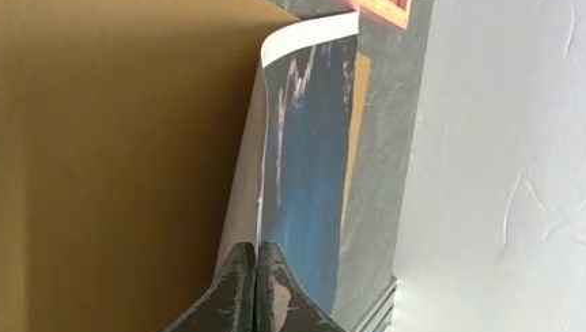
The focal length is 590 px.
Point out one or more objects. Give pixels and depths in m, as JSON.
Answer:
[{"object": "brown backing board", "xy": [87, 153], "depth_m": 0.218}]

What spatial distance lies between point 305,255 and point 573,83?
1.555 feet

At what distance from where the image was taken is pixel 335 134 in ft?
1.54

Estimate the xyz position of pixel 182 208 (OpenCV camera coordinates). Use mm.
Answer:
(-54, 21, 286)

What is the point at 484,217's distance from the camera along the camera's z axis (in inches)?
31.70

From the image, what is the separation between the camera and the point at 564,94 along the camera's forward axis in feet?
2.45

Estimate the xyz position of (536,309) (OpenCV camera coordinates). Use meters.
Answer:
(0.326, 0.193, 0.799)

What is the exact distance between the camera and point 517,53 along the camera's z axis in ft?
2.50

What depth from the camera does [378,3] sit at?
1.540ft

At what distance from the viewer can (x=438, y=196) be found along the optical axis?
82.5 centimetres

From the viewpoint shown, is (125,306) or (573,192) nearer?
(125,306)

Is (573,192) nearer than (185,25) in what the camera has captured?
No

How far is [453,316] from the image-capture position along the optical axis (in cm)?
84.4

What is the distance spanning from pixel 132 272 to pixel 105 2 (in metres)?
0.12

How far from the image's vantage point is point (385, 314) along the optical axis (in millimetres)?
830

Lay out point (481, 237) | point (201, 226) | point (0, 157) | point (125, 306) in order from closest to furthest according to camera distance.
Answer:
point (0, 157) < point (125, 306) < point (201, 226) < point (481, 237)

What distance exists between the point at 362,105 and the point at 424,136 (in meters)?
0.31

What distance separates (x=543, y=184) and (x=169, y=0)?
2.132 ft
